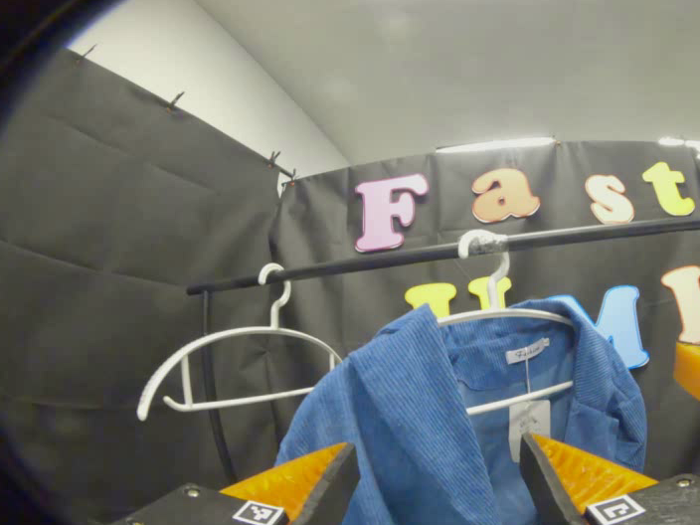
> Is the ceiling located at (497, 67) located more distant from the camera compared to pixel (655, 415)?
yes
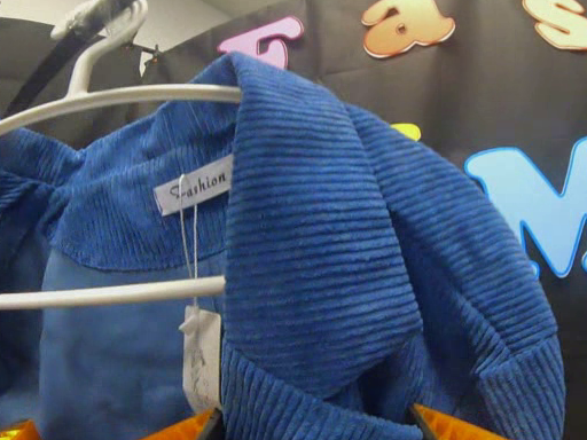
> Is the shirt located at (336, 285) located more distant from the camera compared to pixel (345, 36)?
no
